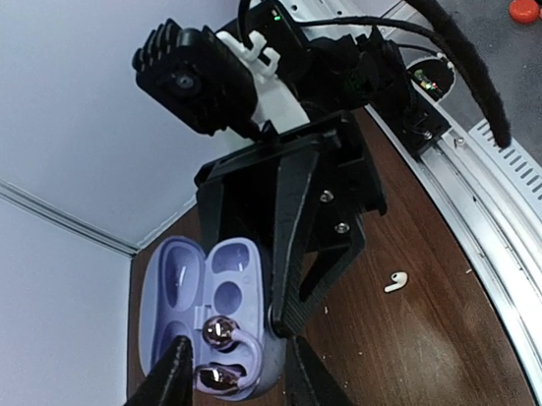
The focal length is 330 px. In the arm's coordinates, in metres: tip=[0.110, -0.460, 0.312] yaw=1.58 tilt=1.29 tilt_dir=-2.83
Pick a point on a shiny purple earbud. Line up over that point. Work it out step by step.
Shiny purple earbud: at (219, 331)
Going straight down, the gripper lands at: (265, 357)
Offset right in the image ≈ -0.012 m
Offset up in the image ≈ 0.010 m
Image right, in the arm's axes = (cos(yaw), sin(yaw)) = (cos(1.58), sin(1.58)) = (-0.009, 1.000)
Image up, in the arm's axes = (-sin(yaw), cos(yaw)) = (-1.000, -0.009)
Move = offset right * image right + offset up * image up = -0.012 * (-0.009, 1.000) + 0.010 * (-1.000, -0.009) = (-0.010, -0.012) m
Target = tip + move = (0.110, -0.460) + (-0.010, -0.012) = (0.100, -0.472) m
Length of the move = sqrt((-0.010)^2 + (-0.012)^2) = 0.016 m
Lined up before moving (within 0.02 m)? 0.016 < 0.02, so yes
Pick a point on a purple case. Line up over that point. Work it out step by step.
Purple case: at (183, 298)
Going straight down, the gripper lands at: (265, 357)
Offset right in the image ≈ -0.029 m
Offset up in the image ≈ 0.026 m
Image right, in the arm's axes = (cos(yaw), sin(yaw)) = (cos(1.58), sin(1.58)) = (-0.009, 1.000)
Image up, in the arm's axes = (-sin(yaw), cos(yaw)) = (-1.000, -0.009)
Move = offset right * image right + offset up * image up = -0.029 * (-0.009, 1.000) + 0.026 * (-1.000, -0.009) = (-0.026, -0.029) m
Target = tip + move = (0.110, -0.460) + (-0.026, -0.029) = (0.084, -0.489) m
Length of the move = sqrt((-0.026)^2 + (-0.029)^2) = 0.039 m
Lined up before moving (within 0.02 m)? 0.039 >= 0.02, so no
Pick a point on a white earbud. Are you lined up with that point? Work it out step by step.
White earbud: at (398, 280)
Going straight down, the gripper lands at: (265, 357)
Offset right in the image ≈ -0.032 m (measured in the arm's xy plane; from this camera angle, the point appears right of the landing spot)
Offset up in the image ≈ 0.119 m
Image right, in the arm's axes = (cos(yaw), sin(yaw)) = (cos(1.58), sin(1.58)) = (-0.009, 1.000)
Image up, in the arm's axes = (-sin(yaw), cos(yaw)) = (-1.000, -0.009)
Move = offset right * image right + offset up * image up = -0.032 * (-0.009, 1.000) + 0.119 * (-1.000, -0.009) = (-0.119, -0.033) m
Target = tip + move = (0.110, -0.460) + (-0.119, -0.033) = (-0.009, -0.493) m
Length of the move = sqrt((-0.119)^2 + (-0.033)^2) = 0.123 m
Lined up (within 0.02 m)? 0.123 >= 0.02, so no
